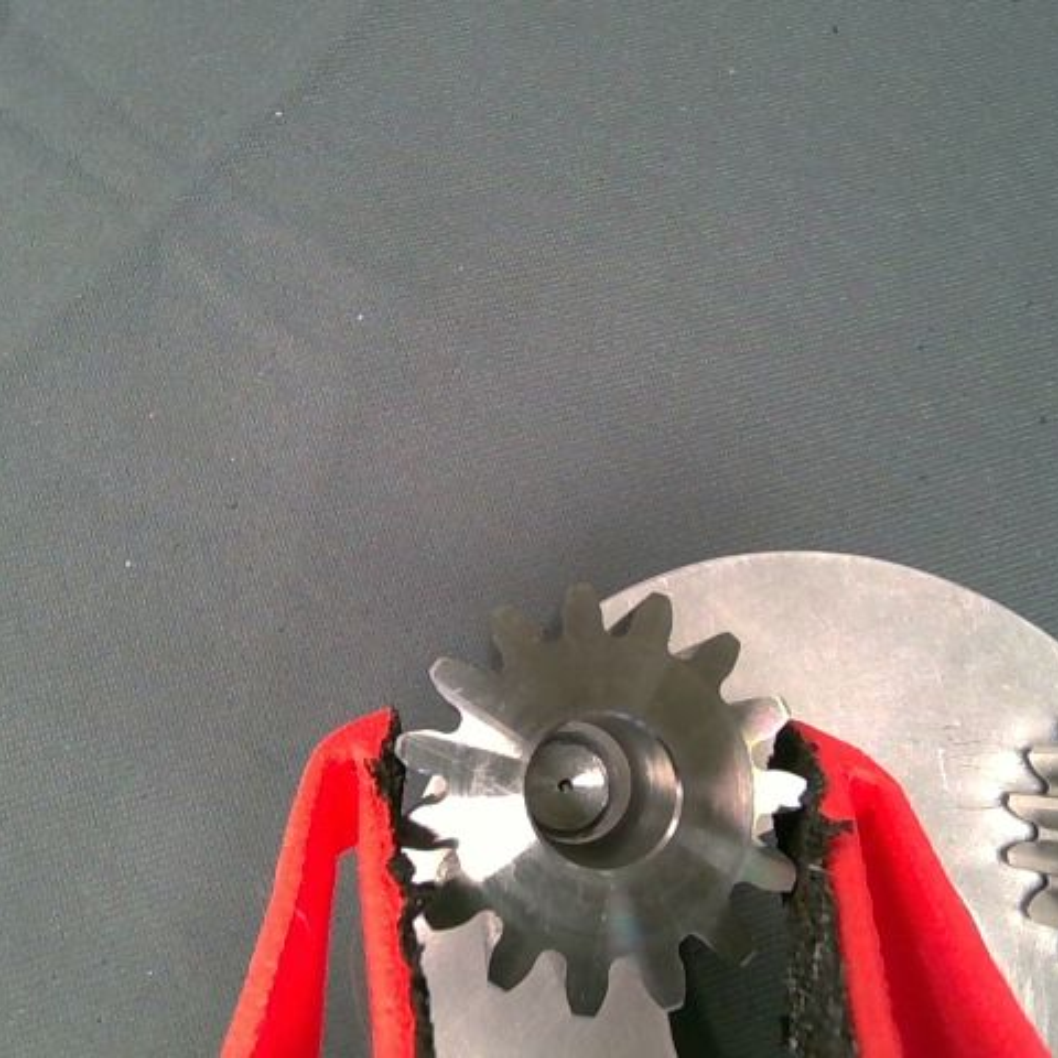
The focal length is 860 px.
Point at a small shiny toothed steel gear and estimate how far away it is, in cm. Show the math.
Position in the image: (602, 799)
Edge pixels: (570, 592), (633, 957)
Apparent span = √((633 - 570)² + (957 - 592)²) = 370 px
Physical span ≈ 3.6 cm
Distance = focal length · physical span / apparent span = 860 · 3.6 / 370 = 8.4 cm
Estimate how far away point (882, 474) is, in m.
0.151
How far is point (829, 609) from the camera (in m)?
0.137
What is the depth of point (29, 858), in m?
0.130
